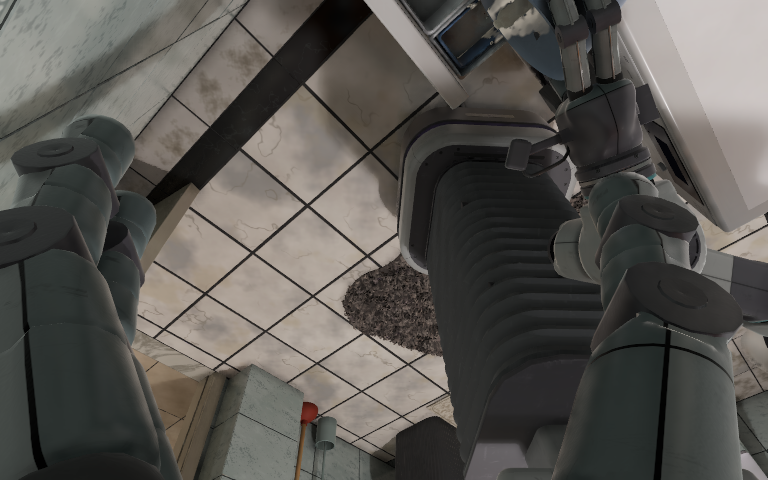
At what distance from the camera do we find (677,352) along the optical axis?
0.07 metres

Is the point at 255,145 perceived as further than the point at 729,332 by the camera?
Yes

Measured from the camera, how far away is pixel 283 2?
3.657 feet

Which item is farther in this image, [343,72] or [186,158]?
[186,158]

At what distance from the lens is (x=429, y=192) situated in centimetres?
116.9

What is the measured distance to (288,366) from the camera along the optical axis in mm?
1987

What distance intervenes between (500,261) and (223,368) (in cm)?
164.5

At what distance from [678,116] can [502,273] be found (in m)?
0.36

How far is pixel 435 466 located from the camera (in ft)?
6.69

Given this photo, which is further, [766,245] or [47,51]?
[766,245]

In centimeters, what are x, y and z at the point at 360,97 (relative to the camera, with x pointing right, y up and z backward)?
(-7.0, 42.6, -126.5)

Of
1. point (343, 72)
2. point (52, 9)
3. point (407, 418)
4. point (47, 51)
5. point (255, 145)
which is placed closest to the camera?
point (52, 9)

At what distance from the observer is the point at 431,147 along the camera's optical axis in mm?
1096

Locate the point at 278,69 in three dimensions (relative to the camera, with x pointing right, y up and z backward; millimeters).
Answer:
(-302, 488, -1212)

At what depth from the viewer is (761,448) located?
82.30 inches

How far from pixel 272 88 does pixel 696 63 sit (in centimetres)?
107.0

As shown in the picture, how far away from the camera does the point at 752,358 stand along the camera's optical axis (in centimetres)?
198.5

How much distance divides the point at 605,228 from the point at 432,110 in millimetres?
1193

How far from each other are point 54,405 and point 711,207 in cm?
67.7

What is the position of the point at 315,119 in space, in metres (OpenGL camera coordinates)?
(-0.210, 0.370, -1.301)

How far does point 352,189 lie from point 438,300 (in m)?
0.54

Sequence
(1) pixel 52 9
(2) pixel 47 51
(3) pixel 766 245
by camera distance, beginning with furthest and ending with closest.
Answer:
(3) pixel 766 245
(2) pixel 47 51
(1) pixel 52 9

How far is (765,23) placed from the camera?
1.350 ft
